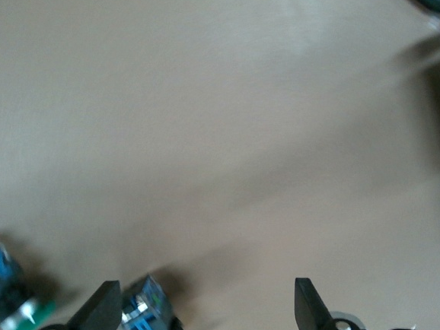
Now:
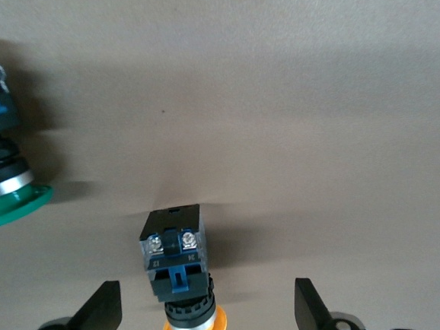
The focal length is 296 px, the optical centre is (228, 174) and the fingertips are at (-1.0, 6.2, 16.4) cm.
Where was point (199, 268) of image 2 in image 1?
[154, 317]
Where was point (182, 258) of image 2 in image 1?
[141, 315]
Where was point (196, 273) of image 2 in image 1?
[154, 321]
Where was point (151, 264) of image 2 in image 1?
[124, 327]
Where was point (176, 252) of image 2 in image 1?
[136, 312]
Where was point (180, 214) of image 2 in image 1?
[136, 286]
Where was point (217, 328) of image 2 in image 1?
out of view
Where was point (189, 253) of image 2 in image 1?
[144, 310]
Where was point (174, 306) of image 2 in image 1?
out of view
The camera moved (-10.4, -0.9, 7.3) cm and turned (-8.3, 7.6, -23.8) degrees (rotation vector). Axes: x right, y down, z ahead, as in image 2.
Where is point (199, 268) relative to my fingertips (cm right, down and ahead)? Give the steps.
Same point in image 1: (154, 317)
Lens distortion: small
With the camera's turn undone = (154, 317) rotated by (8.3, -7.6, 23.8) degrees = (72, 225)
Parallax in x = 72 - 199 = -127 px
Pixels from centre = 72 - 228 = -156 px
Depth = (focal length * move right - pixels from centre * move ahead) / parallax = (296 * (-10.4) - (-156) * 7.3) / (-127) = (-3078.4 - (-1138.8)) / (-127) = -1939.6 / (-127) = 15.3 cm
Right of the camera = (x - centre x) * depth / focal length = (199 - 228) * 15.3 / 296 = -1.5 cm
Down from the camera = (y - centre y) * depth / focal length = (268 - 174) * 15.3 / 296 = 4.9 cm
Offset = (right, down, depth) - fingertips = (-1.5, 4.9, 15.3) - (-1.0, 6.2, 16.4) = (-0.5, -1.3, -1.1) cm
Between the fingers? maybe
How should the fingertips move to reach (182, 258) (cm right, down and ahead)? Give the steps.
Same point in image 1: (141, 315)
Lens distortion: small
With the camera's turn undone = (141, 315) rotated by (8.3, -7.6, 23.8) degrees = (60, 219)
Parallax in x = 60 - 182 = -122 px
Pixels from centre = 60 - 228 = -168 px
Depth = (focal length * move right - pixels from centre * move ahead) / parallax = (296 * (-10.4) - (-168) * 7.3) / (-122) = (-3078.4 - (-1226.4)) / (-122) = -1852 / (-122) = 15.2 cm
Right of the camera = (x - centre x) * depth / focal length = (182 - 228) * 15.2 / 296 = -2.4 cm
Down from the camera = (y - centre y) * depth / focal length = (258 - 174) * 15.2 / 296 = 4.3 cm
Offset = (right, down, depth) - fingertips = (-2.4, 4.3, 15.2) - (-1.0, 6.2, 16.4) = (-1.4, -1.9, -1.2) cm
Between the fingers? no
